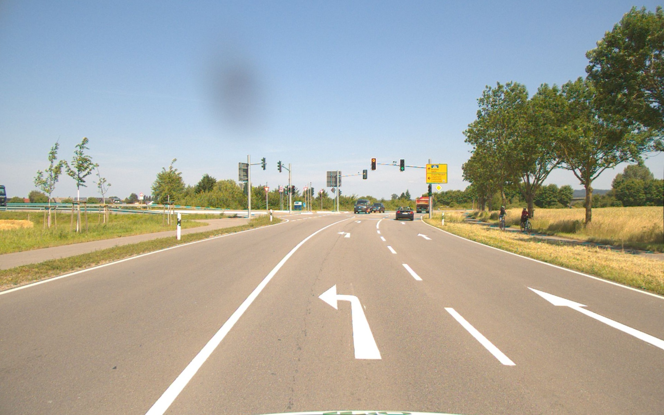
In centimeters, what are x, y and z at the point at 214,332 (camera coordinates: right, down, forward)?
(-145, 144, 659)

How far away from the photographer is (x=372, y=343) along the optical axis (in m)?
6.14

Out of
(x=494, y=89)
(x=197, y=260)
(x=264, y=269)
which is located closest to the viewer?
(x=264, y=269)

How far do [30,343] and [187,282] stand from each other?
4766mm

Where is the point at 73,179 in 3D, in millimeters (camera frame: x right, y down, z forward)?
(-13703, -1234, 29042)

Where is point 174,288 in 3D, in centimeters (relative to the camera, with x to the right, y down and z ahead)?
(-287, 142, 983)

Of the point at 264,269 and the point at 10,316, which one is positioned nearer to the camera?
the point at 10,316

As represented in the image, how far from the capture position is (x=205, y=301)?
861 centimetres

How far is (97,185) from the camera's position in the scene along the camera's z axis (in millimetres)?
48212

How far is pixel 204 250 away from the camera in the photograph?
57.9ft

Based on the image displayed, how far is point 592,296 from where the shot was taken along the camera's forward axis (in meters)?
9.67

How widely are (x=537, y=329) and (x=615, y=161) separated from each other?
35.0 meters

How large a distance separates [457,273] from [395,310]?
4819 millimetres

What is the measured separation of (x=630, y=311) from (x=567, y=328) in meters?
1.95

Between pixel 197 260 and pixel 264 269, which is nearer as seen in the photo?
pixel 264 269

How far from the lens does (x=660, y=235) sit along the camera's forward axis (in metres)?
25.8

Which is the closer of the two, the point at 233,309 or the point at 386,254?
the point at 233,309

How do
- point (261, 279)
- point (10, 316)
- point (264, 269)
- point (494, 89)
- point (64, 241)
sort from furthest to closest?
point (494, 89)
point (64, 241)
point (264, 269)
point (261, 279)
point (10, 316)

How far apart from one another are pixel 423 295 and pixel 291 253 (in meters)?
7.97

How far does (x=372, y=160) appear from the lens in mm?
60614

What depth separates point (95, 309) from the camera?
7996mm

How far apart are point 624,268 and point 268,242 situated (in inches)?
494

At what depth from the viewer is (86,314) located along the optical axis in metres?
7.55
